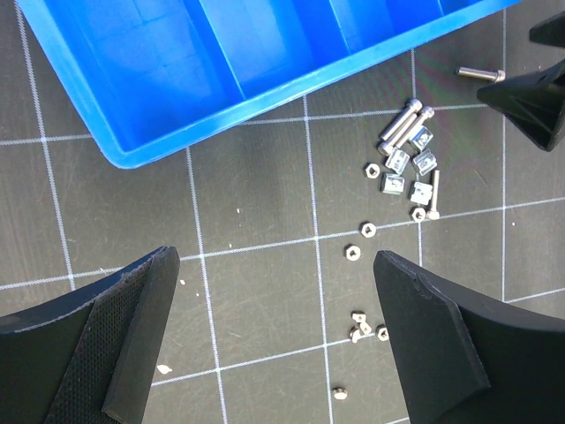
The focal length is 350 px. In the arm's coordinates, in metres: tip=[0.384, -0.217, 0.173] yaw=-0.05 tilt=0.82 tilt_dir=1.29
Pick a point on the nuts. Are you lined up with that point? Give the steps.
Nuts: at (397, 162)
Where the gripper would land if it went straight down: (234, 219)
Error right in the image ≈ 0.152 m
Error up in the image ≈ 0.051 m
Image right, in the arm's axes = (cos(yaw), sin(yaw)) = (cos(-0.05), sin(-0.05)) = (0.999, -0.050)
Image up, in the arm's axes = (-sin(yaw), cos(yaw)) = (0.050, 0.999)
Move = error right * image right + error up * image up = 0.152 * (0.999, -0.050) + 0.051 * (0.050, 0.999) = (0.154, 0.043) m
Target = tip + move = (0.384, -0.217) + (0.154, 0.043) = (0.538, -0.174) m
Length of the move = sqrt(0.154^2 + 0.043^2) = 0.160 m
Lined up (within 0.02 m)? 0.160 >= 0.02, so no
